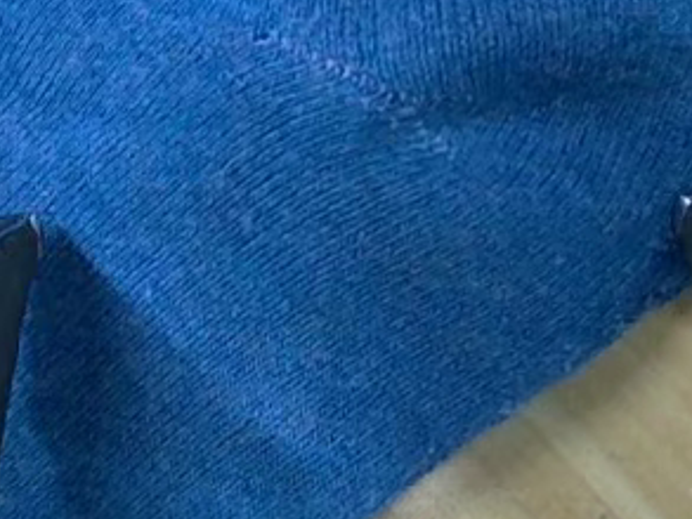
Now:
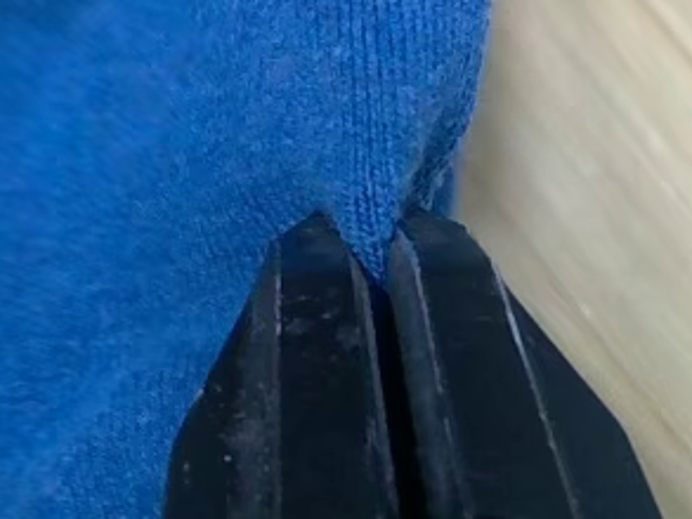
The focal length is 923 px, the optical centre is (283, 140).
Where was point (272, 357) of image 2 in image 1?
on the gripper
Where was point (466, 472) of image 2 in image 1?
on the gripper
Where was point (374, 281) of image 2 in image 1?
on the gripper
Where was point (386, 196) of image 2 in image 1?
moved
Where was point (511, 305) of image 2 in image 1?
on the gripper
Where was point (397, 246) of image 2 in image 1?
on the gripper
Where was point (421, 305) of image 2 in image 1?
on the gripper
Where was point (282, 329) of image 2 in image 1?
on the gripper
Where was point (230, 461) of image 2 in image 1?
on the gripper
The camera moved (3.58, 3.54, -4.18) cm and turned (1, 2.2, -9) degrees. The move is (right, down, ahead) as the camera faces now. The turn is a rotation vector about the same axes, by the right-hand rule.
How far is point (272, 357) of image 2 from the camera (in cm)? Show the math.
Same point in image 1: it moves with the camera, so can't triangulate
Depth by eye ≈ 7.0 cm
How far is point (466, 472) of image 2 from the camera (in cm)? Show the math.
Same point in image 1: it moves with the camera, so can't triangulate
Depth by eye ≈ 6.1 cm
